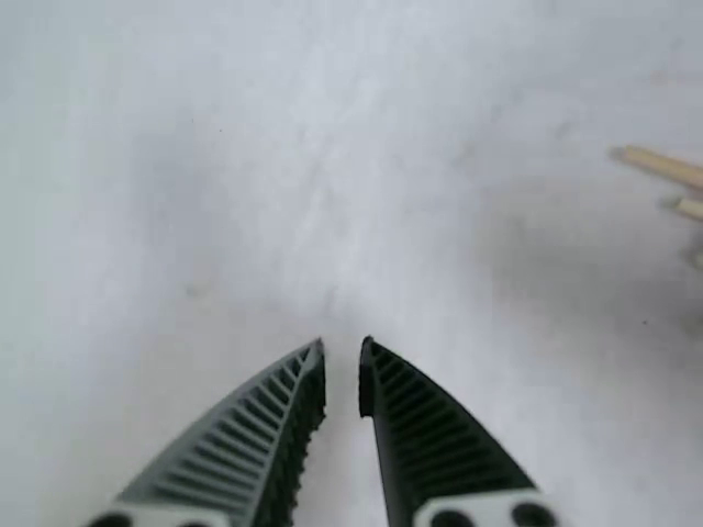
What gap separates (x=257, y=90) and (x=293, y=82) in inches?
0.57

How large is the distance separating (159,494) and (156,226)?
11.9 centimetres

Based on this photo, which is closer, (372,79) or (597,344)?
(597,344)

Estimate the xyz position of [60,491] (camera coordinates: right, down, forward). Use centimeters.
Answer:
(-9.8, 7.7, 16.8)

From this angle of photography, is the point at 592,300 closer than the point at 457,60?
Yes

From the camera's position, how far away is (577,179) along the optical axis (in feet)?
0.497

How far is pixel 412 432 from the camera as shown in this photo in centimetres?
9.3

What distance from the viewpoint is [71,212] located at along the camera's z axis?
0.195 m

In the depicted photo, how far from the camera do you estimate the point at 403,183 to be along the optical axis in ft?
0.541

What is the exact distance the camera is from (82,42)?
216 millimetres

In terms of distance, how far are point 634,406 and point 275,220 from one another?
0.122 m

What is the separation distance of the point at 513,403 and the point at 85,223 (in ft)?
0.547

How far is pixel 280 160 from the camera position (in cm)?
17.8

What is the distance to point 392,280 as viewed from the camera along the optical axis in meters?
0.158

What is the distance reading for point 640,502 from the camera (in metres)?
0.128

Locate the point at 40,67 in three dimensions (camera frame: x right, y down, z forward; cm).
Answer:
(-13.7, -8.6, 21.9)

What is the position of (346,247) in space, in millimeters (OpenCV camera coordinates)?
(-1, -5, 165)

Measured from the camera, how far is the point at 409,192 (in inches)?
6.44

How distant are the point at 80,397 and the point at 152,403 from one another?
0.029 metres

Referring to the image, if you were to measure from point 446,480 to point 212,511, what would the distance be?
0.038 metres

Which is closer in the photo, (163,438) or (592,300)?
(592,300)
